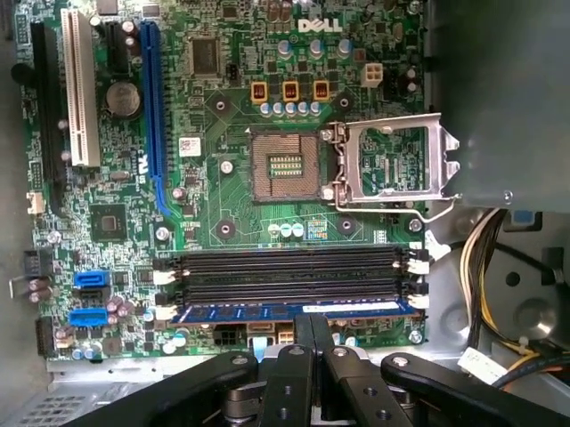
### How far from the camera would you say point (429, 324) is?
237 mm.

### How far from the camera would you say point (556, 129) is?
126 mm.

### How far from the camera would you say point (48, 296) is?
216 mm.

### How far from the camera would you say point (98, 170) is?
214 mm.

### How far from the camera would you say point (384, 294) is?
218 mm.

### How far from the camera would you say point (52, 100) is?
203 mm.

